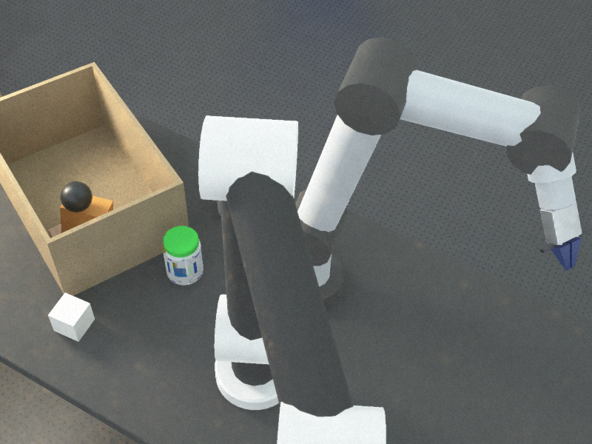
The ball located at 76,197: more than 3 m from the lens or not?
nope
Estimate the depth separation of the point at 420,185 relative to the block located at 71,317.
about 1.17 m
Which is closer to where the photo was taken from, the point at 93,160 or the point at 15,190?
the point at 15,190
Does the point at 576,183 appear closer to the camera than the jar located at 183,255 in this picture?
nope
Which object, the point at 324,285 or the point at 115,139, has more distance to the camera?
the point at 115,139
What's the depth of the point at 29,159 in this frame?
about 1.79 m
